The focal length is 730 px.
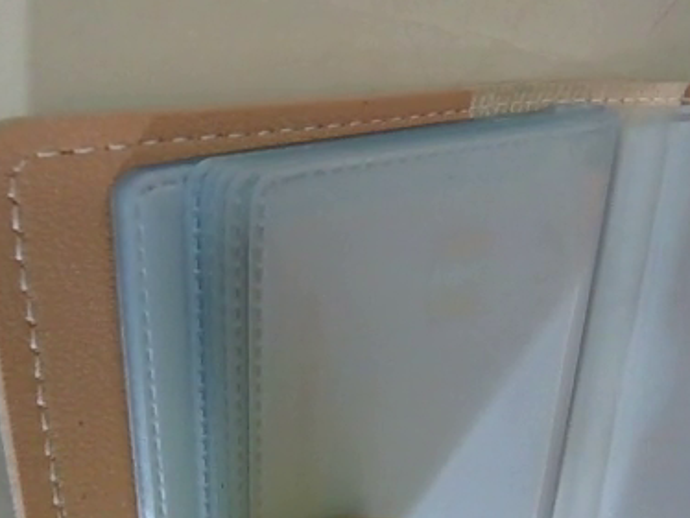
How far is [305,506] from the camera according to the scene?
0.269ft

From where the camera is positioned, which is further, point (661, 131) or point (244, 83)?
point (661, 131)

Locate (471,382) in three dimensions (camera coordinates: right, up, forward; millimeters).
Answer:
(16, -16, 92)

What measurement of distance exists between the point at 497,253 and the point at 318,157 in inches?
1.13

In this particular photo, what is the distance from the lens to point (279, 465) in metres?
0.08

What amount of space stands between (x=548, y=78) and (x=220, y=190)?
0.190 feet

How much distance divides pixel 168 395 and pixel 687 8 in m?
0.10

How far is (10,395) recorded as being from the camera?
0.07 metres

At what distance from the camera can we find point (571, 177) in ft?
0.30

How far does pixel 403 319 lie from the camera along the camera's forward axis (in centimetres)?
8.1

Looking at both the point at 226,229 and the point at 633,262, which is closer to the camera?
the point at 226,229

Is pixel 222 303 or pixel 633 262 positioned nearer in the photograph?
pixel 222 303

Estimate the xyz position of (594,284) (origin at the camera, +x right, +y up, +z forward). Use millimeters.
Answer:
(36, -4, 104)

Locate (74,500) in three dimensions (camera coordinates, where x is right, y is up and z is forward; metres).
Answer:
(-0.028, -0.025, 0.074)

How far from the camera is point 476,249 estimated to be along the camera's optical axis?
8.4cm

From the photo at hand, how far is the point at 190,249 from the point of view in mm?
68

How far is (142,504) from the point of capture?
7.7 cm

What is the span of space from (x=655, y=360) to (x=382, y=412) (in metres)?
0.06

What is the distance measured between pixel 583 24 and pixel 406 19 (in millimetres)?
33

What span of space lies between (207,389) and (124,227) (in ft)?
0.06

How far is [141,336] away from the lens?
0.227ft
